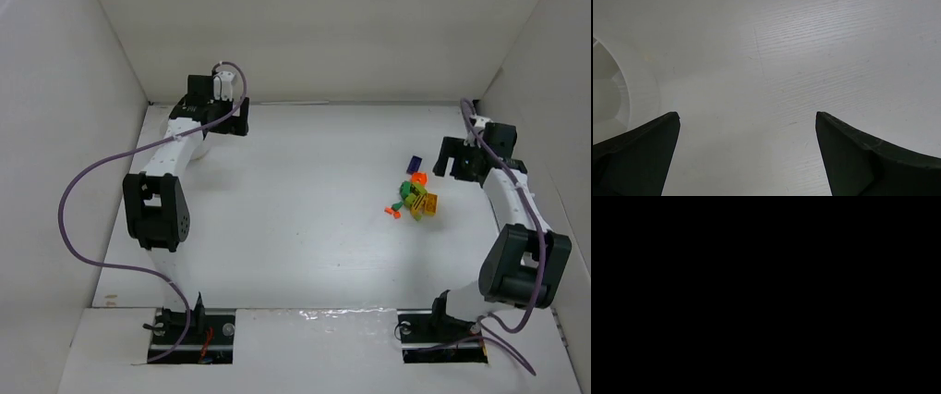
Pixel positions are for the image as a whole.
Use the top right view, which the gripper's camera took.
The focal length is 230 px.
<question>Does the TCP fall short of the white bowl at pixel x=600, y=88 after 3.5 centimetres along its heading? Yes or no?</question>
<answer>Yes</answer>
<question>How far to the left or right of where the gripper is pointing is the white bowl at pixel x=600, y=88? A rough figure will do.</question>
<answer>15 centimetres to the left</answer>
